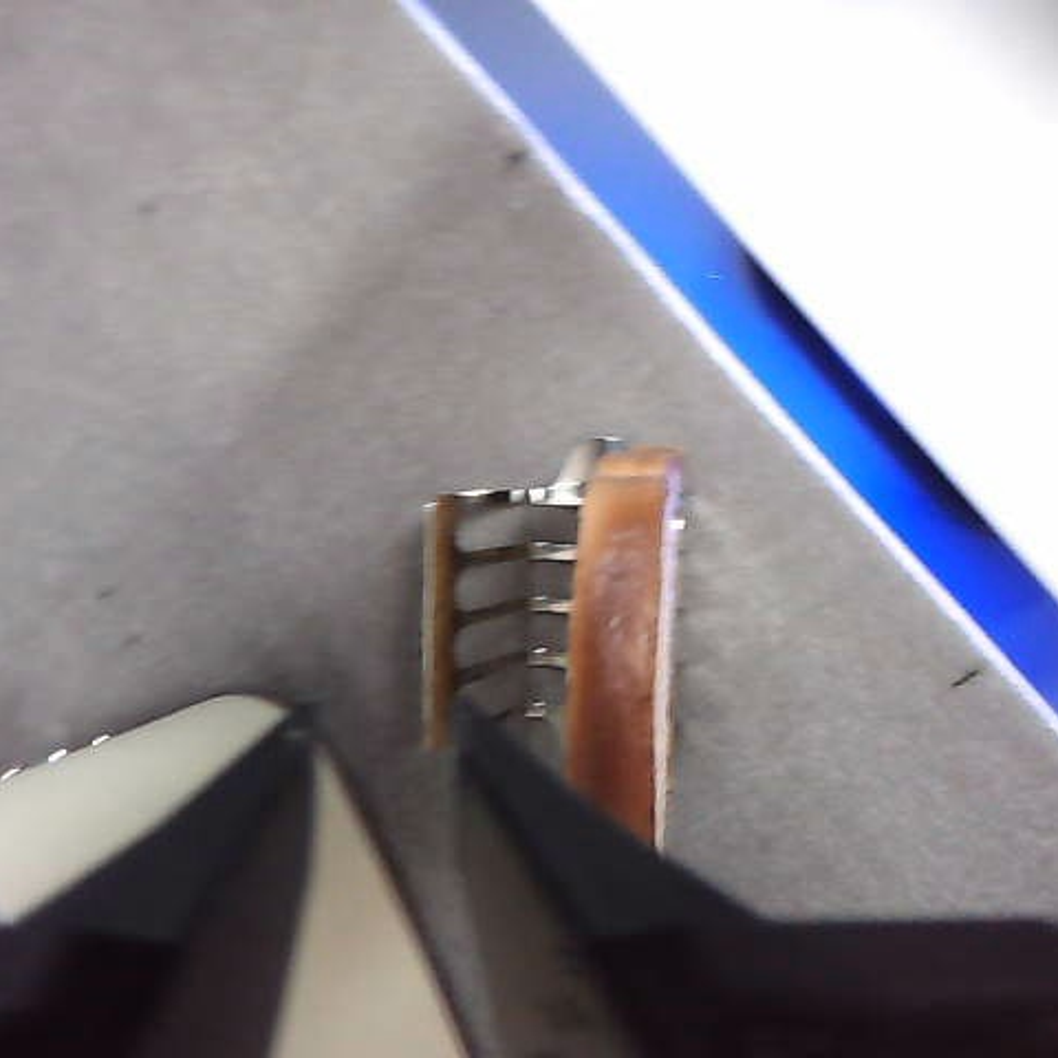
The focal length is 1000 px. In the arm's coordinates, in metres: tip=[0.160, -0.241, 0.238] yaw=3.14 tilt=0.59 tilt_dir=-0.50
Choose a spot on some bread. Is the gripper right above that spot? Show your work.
Bread: at (627, 640)
Going straight down, the gripper lands at: (610, 645)
Gap right in the image ≈ 0.003 m
Gap up in the image ≈ 0.001 m
Image right, in the arm's axes = (cos(yaw), sin(yaw)) = (cos(3.14), sin(3.14)) = (-1.000, 0.002)
Image up, in the arm's axes = (-sin(yaw), cos(yaw)) = (-0.002, -1.000)
Move = gap right · image right + gap up · image up = 0.003 · (-1.000, 0.002) + 0.001 · (-0.002, -1.000) = (-0.003, -0.001) m
Target = tip + move = (0.160, -0.241) + (-0.003, -0.001) = (0.157, -0.242) m
Length of the move = √((-0.003)² + (-0.001)²) = 0.003 m
Lined up (within 0.02 m)? 0.003 < 0.02, so yes
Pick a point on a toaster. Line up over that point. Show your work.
Toaster: at (80, 814)
Going straight down, the gripper lands at: (610, 645)
Gap right in the image ≈ -0.149 m
Gap up in the image ≈ -0.060 m
Image right, in the arm's axes = (cos(yaw), sin(yaw)) = (cos(3.14), sin(3.14)) = (-1.000, 0.002)
Image up, in the arm's axes = (-sin(yaw), cos(yaw)) = (-0.002, -1.000)
Move = gap right · image right + gap up · image up = -0.149 · (-1.000, 0.002) + (-0.060) · (-0.002, -1.000) = (0.149, 0.060) m
Target = tip + move = (0.160, -0.241) + (0.149, 0.060) = (0.309, -0.181) m
Length of the move = √(0.149² + 0.060²) = 0.161 m
Already lined up (within 0.02 m)? 0.161 ≥ 0.02, so no
